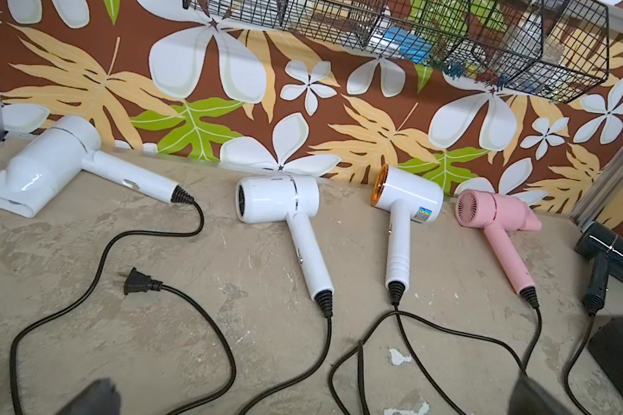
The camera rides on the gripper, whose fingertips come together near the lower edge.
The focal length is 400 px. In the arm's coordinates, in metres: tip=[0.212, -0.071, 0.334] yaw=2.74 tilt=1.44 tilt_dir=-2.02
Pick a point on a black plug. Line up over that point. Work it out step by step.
Black plug: pixel (138, 281)
Where the gripper would land: below the image
Offset right in the image ≈ -0.125 m
Offset up in the image ≈ 0.269 m
Image right, in the arm's axes = (cos(yaw), sin(yaw)) = (cos(2.74), sin(2.74)) = (-0.920, 0.391)
Image up, in the arm's axes = (-sin(yaw), cos(yaw)) = (-0.391, -0.920)
Move = offset right · image right + offset up · image up = -0.125 · (-0.920, 0.391) + 0.269 · (-0.391, -0.920) = (0.010, -0.296) m
Goal = tip + move = (0.212, -0.071) + (0.010, -0.296) = (0.222, -0.367) m
Distance to move = √(0.010² + (-0.296)²) = 0.296 m
Already lined up (within 0.02 m)? 0.296 ≥ 0.02, so no
